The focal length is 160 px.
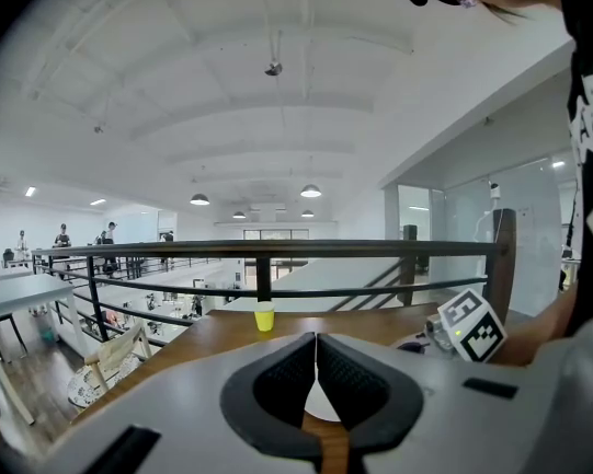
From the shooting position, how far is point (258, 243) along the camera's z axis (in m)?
0.69

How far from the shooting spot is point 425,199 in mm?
3124

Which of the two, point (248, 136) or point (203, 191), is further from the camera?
point (203, 191)

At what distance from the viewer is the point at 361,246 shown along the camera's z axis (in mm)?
661

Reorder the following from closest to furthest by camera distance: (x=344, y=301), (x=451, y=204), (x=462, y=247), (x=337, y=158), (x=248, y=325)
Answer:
(x=248, y=325), (x=462, y=247), (x=344, y=301), (x=451, y=204), (x=337, y=158)

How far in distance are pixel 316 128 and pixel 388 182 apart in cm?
197.3

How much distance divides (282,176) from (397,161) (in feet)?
11.09

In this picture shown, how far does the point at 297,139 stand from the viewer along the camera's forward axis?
3739 millimetres

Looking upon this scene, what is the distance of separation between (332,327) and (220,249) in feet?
1.82

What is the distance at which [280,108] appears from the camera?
285.7cm

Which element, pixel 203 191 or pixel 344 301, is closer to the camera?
pixel 344 301

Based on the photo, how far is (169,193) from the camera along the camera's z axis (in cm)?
426.7

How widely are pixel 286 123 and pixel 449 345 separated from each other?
160.51 inches

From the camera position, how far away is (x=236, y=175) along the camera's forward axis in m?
4.87

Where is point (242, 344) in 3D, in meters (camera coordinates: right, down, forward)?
(-0.154, 0.292, 0.395)

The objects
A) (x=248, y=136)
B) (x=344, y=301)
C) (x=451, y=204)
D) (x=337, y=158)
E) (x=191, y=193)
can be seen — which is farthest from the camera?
(x=191, y=193)

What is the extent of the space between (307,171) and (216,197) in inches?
132.65

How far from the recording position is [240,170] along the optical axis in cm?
474.6

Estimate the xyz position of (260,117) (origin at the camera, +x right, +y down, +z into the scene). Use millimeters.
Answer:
(-786, -2500, 3087)

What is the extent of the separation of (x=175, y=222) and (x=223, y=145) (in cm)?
281.7

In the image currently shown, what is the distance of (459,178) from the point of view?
2.42 m

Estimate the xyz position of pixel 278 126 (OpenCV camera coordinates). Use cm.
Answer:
(-42.0, -245.3, 334.9)

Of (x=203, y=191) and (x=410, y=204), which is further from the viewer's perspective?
(x=203, y=191)
